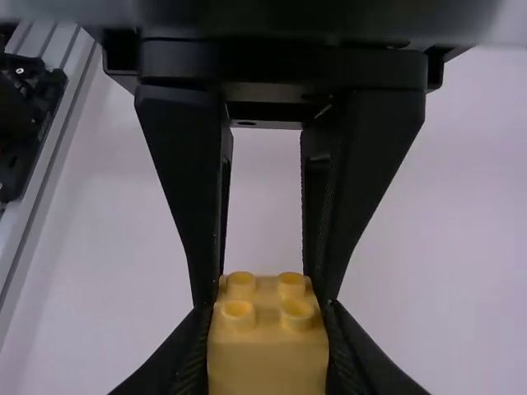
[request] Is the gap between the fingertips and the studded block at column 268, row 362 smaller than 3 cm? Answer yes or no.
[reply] yes
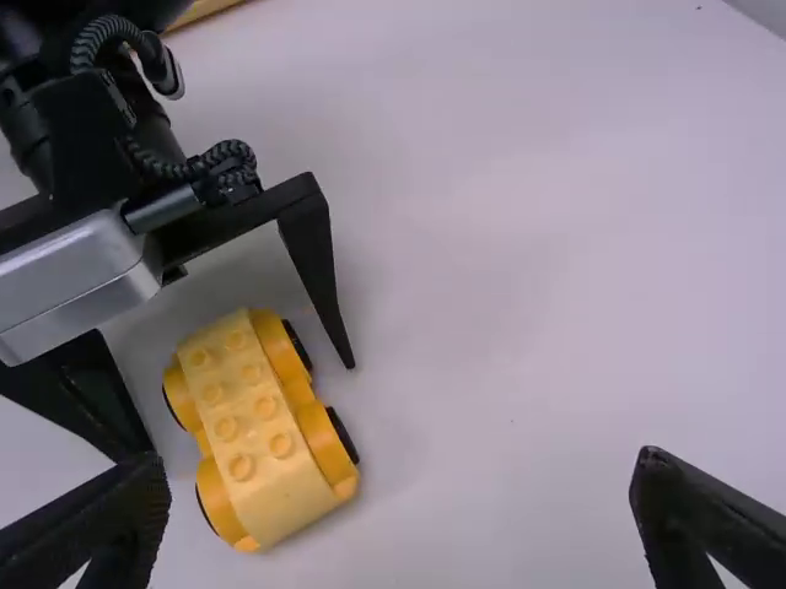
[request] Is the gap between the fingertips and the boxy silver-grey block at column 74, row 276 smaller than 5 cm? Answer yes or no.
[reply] no
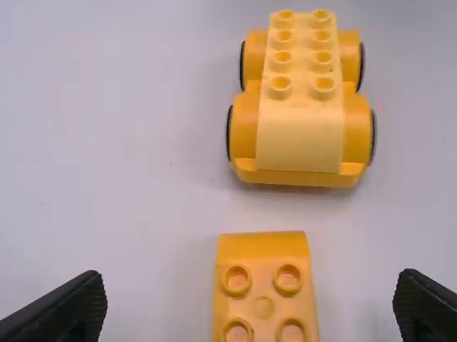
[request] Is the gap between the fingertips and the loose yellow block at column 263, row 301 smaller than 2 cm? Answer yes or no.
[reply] yes
